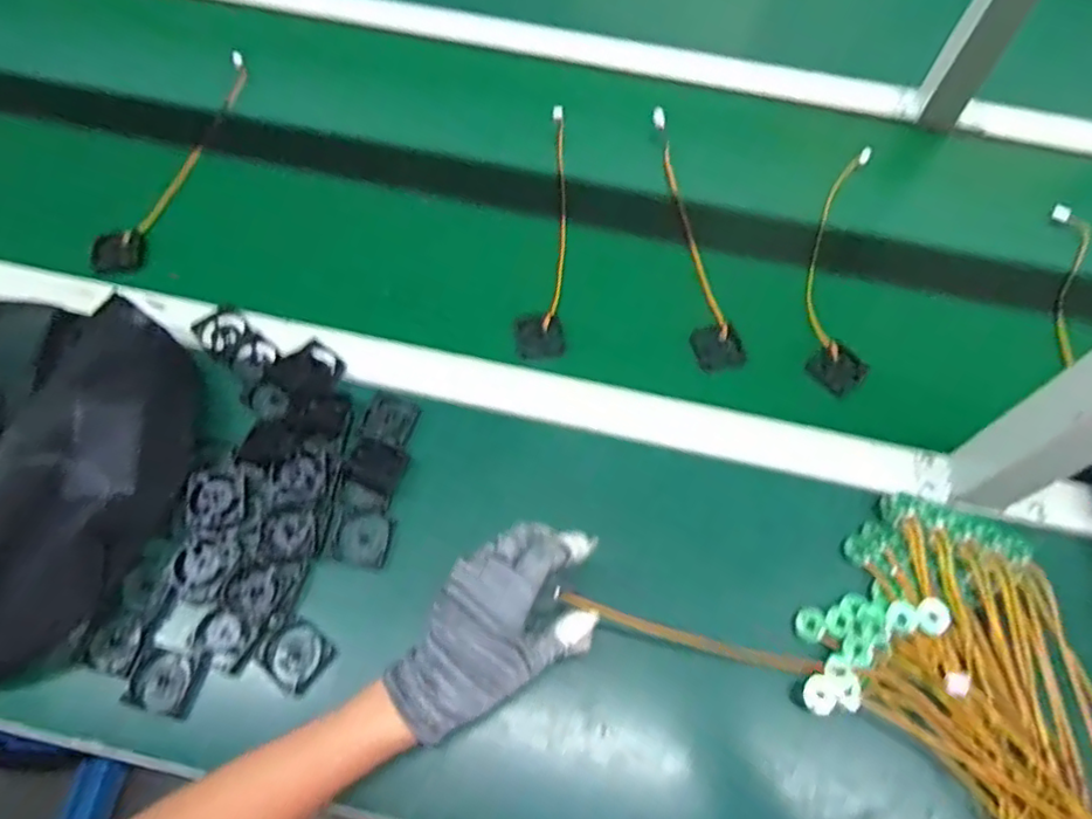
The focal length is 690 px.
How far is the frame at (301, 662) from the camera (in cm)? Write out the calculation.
Edges: (318, 628), (273, 681)
Actual span ≈ 4.8 cm
Span in pixels = √((318 − 273)² + (681 − 628)²) = 70 px
Depth = focal length × actual span ÷ span in pixels = 690 × 4.8 ÷ 70 = 47.3 cm
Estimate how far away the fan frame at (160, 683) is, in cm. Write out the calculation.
Edges: (184, 652), (156, 715)
Actual span ≈ 4.6 cm
Span in pixels = √((184 − 156)² + (715 − 652)²) = 69 px
Depth = focal length × actual span ÷ span in pixels = 690 × 4.6 ÷ 69 = 46.0 cm
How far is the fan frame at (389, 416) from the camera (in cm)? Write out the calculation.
Edges: (365, 410), (414, 428)
Actual span ≈ 4.2 cm
Span in pixels = √((414 − 365)² + (428 − 410)²) = 52 px
Depth = focal length × actual span ÷ span in pixels = 690 × 4.2 ÷ 52 = 55.7 cm
